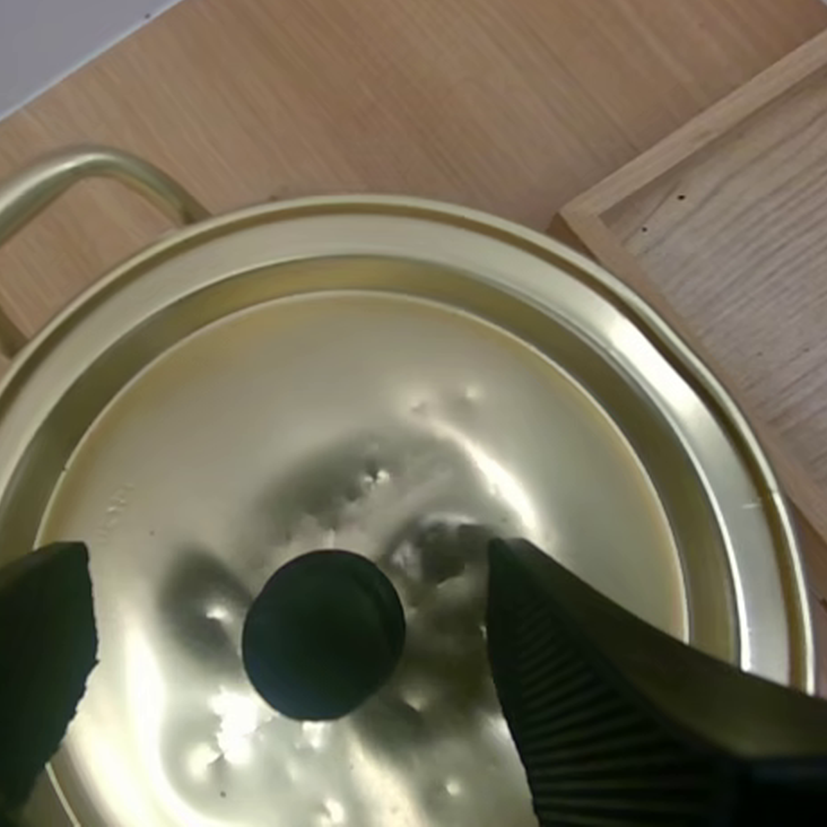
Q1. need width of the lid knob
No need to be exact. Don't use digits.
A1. Three centimetres

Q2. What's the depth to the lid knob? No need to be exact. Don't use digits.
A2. Eleven centimetres

